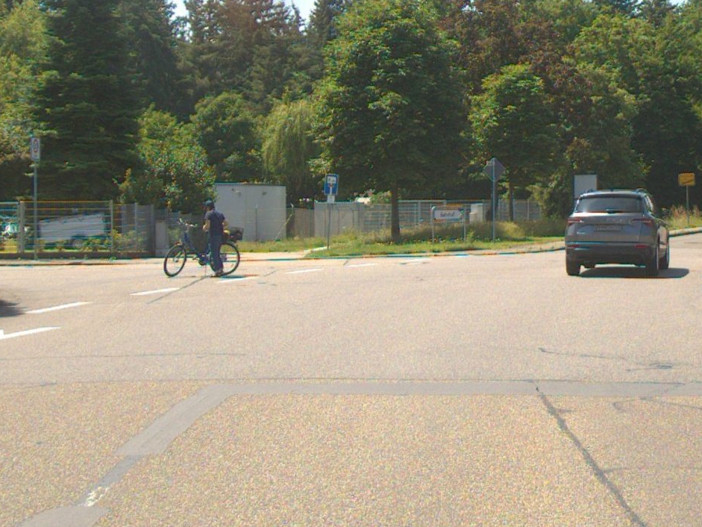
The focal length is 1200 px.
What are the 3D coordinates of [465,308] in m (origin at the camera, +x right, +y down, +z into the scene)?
(1.57, 0.58, 16.46)

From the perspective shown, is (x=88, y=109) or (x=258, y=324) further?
(x=88, y=109)

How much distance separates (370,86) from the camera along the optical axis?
45188 mm

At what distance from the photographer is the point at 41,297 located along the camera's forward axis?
20877mm

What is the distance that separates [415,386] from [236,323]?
5.49m

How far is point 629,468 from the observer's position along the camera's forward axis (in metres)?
6.96

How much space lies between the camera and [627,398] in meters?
9.35

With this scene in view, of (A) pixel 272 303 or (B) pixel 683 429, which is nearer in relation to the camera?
(B) pixel 683 429

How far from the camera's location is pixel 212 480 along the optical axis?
22.0 feet

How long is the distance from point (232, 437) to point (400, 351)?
416 cm

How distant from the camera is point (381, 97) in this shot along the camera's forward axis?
45849mm

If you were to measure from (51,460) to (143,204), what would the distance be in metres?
33.2

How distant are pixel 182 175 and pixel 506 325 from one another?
35.3 meters

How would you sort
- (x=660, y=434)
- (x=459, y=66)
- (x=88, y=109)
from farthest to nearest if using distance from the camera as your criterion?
(x=459, y=66)
(x=88, y=109)
(x=660, y=434)

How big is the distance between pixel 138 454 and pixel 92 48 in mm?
36654

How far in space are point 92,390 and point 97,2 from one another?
34.3m

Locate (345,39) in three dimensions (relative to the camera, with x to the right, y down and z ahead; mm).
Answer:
(-199, -8537, 48076)

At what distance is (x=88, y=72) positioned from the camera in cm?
4193

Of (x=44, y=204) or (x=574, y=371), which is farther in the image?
(x=44, y=204)

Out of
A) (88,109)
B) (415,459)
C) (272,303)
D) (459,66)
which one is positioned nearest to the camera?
(415,459)

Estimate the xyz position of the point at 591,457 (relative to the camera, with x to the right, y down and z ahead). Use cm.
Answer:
(147, 113, 732)

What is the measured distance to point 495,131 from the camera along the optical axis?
163 feet

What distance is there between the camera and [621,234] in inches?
863
